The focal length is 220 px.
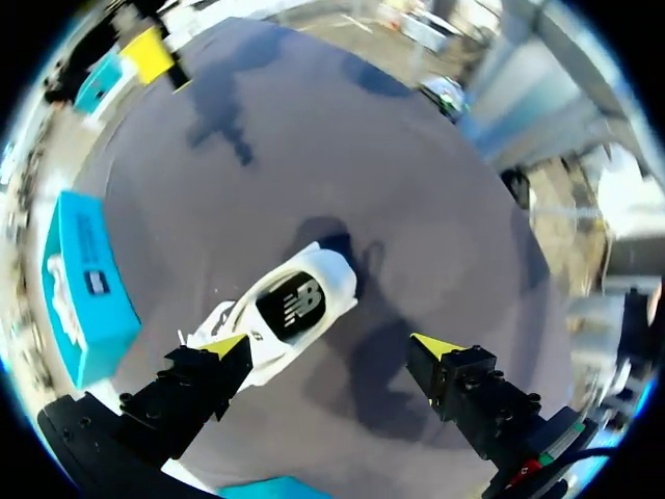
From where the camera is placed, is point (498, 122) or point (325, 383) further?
point (498, 122)

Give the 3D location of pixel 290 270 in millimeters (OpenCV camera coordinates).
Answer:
(-37, 15, 197)

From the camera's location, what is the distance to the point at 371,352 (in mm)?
272

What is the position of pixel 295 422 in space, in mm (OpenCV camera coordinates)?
(-55, 263, 268)

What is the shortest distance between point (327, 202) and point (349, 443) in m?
0.383

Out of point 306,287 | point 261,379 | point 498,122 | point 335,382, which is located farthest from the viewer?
point 498,122

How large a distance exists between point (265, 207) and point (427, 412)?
0.403 metres

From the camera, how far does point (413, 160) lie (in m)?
0.283

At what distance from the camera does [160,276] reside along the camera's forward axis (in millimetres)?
285

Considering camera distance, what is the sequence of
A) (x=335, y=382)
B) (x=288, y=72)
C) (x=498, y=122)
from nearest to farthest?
(x=335, y=382) → (x=288, y=72) → (x=498, y=122)

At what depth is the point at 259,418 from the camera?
0.269 metres

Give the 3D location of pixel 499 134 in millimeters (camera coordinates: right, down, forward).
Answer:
(476, -340, 414)

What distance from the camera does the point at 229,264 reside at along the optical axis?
0.282 meters

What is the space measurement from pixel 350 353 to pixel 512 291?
0.935 ft

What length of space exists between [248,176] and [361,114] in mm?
194

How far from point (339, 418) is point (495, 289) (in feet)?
1.023

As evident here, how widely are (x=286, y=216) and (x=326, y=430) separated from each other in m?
0.333

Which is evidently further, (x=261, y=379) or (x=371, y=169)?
(x=371, y=169)

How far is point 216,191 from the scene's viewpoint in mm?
288

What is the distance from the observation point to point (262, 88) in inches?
11.61

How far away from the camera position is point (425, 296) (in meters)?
0.274

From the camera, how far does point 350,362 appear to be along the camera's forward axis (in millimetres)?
272

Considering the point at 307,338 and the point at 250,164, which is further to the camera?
the point at 250,164
